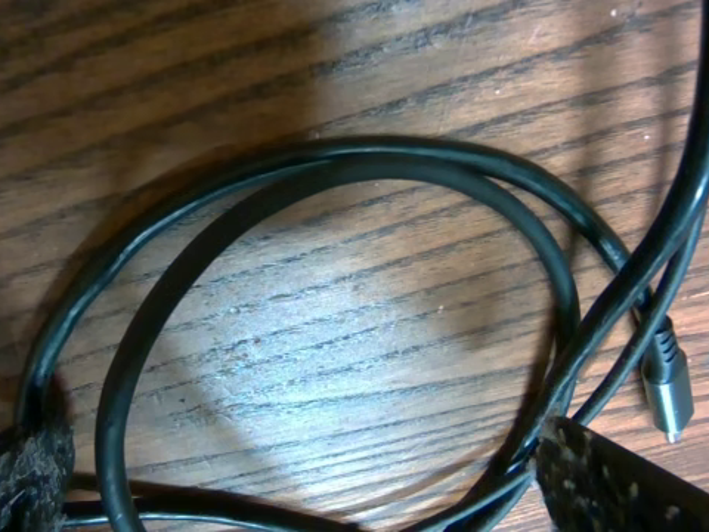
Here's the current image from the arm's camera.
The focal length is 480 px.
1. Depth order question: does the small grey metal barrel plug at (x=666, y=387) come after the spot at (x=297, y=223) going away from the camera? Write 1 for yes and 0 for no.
1
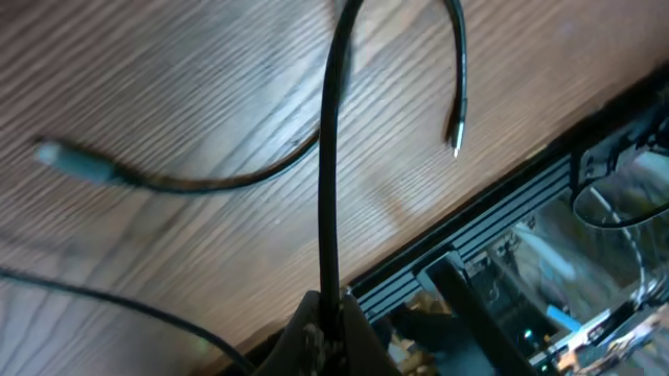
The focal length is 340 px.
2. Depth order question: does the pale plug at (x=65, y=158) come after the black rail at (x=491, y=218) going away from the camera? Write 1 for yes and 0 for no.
0
